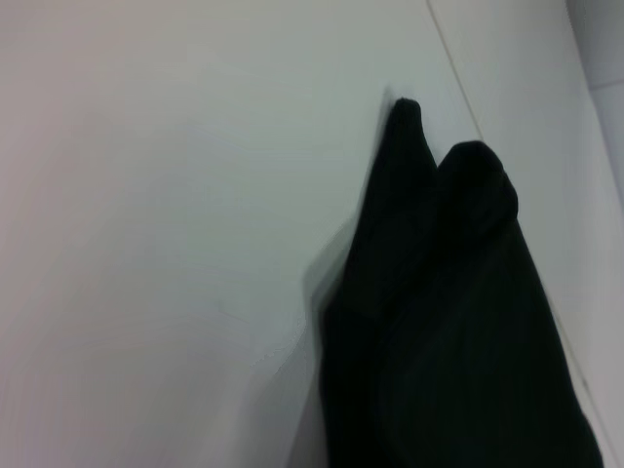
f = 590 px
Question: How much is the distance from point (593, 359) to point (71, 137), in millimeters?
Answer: around 625 mm

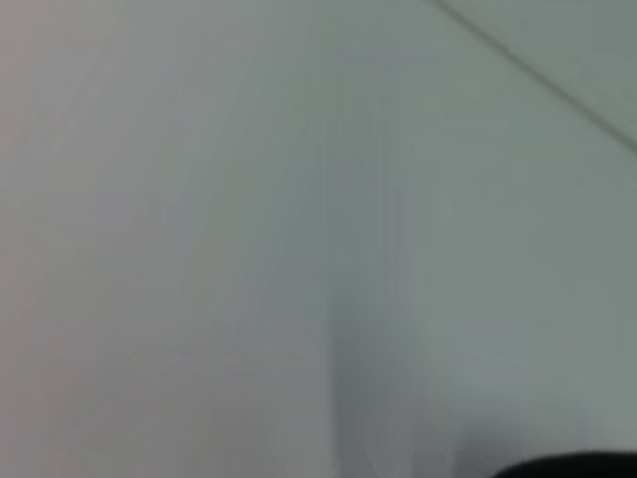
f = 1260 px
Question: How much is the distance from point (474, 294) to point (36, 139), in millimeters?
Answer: around 112 mm

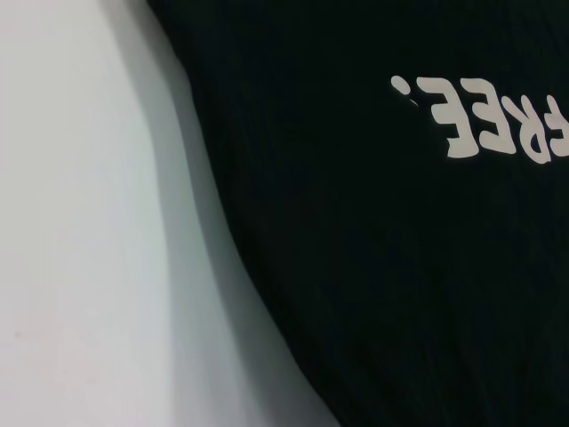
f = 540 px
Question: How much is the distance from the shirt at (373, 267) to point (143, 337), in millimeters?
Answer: around 105 mm

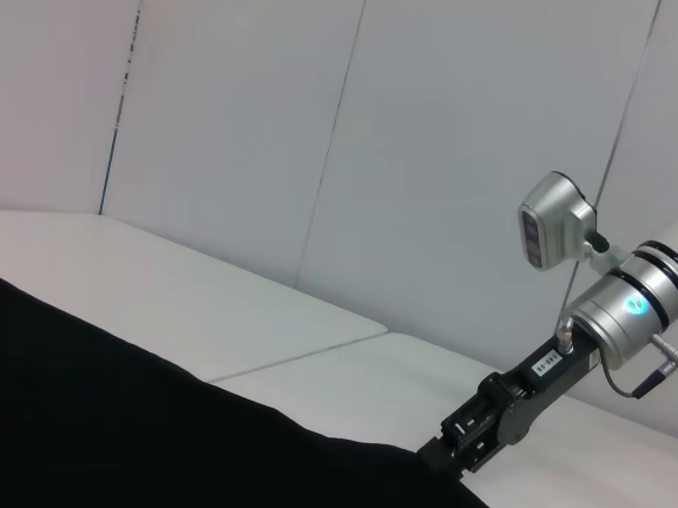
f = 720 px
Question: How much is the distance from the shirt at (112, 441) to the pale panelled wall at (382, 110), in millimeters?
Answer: around 585 mm

